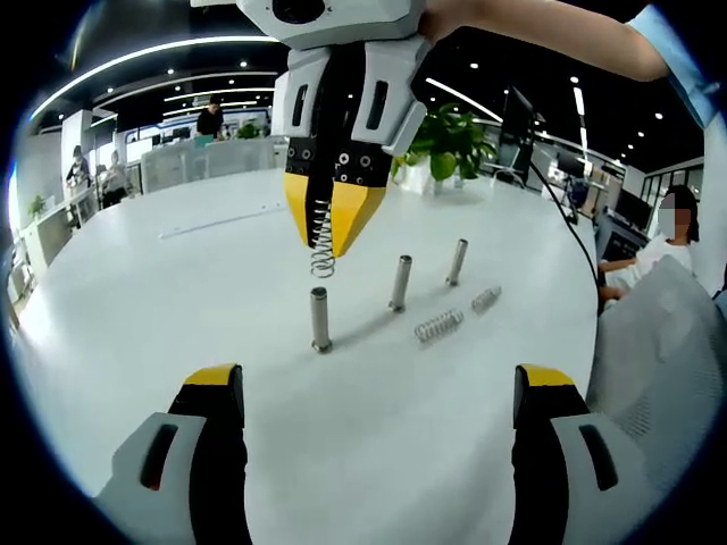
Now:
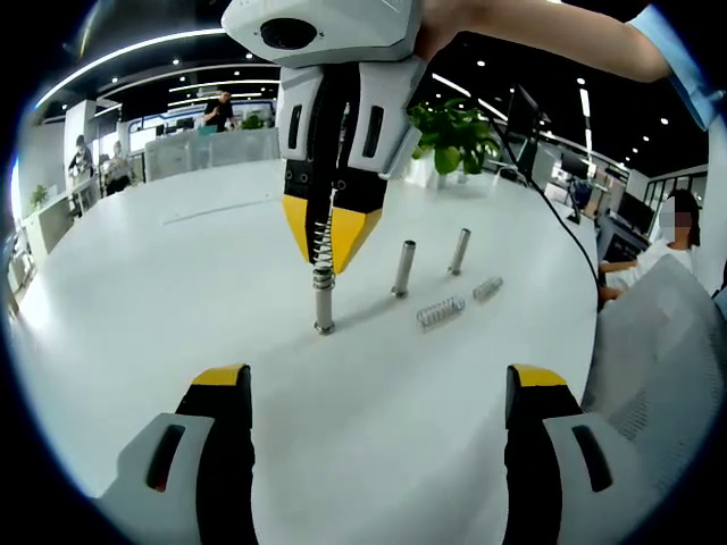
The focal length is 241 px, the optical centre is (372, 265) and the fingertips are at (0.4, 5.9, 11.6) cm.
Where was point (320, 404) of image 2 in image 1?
[319, 422]
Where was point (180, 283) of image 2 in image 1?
[178, 299]
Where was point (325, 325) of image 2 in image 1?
[322, 343]
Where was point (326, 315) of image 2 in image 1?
[323, 331]
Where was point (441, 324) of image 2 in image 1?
[439, 339]
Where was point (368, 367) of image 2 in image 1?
[366, 385]
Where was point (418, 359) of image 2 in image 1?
[417, 376]
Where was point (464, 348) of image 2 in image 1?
[462, 361]
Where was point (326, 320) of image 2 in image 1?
[323, 338]
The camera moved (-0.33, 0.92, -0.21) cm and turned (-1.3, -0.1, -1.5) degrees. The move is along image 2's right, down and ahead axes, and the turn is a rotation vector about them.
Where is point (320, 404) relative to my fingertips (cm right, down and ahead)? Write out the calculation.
Same point in image 1: (319, 422)
Lens distortion: too large to triangulate
Estimated depth: about 13.3 cm
Right of the camera: about -3.3 cm
Down from the camera: about 8.9 cm
Offset = (right, down, depth) - fingertips = (-3.3, 8.9, 13.3) - (0.4, 5.9, 11.6) = (-3.7, 3.0, 1.7) cm
Between the fingers? no
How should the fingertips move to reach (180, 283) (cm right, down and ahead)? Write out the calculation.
Same point in image 1: (178, 299)
Lens distortion: too large to triangulate
Estimated depth: about 20.3 cm
Right of the camera: about -21.4 cm
Down from the camera: about 2.0 cm
Offset = (right, down, depth) - fingertips = (-21.4, 2.0, 20.3) - (0.4, 5.9, 11.6) = (-21.8, -3.9, 8.7) cm
Between the fingers? no
